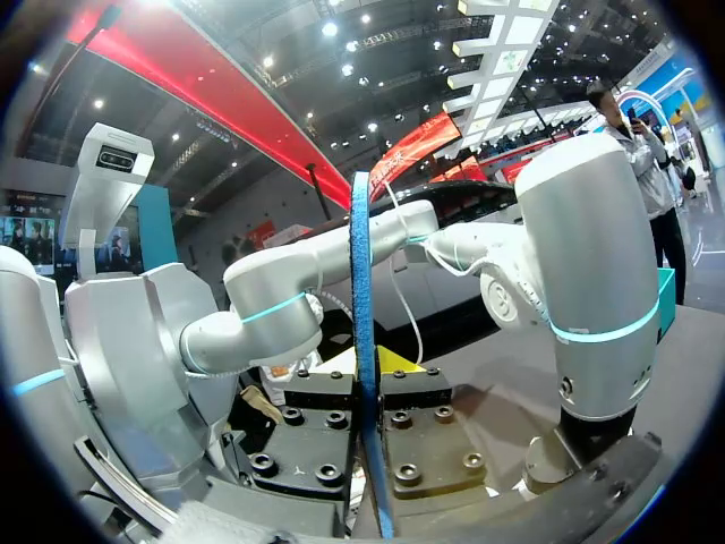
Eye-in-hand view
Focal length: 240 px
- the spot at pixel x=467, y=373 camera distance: 0.71 metres
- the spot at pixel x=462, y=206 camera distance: 2.51 metres
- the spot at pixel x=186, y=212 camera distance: 5.87 metres
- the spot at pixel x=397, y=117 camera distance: 6.06 metres
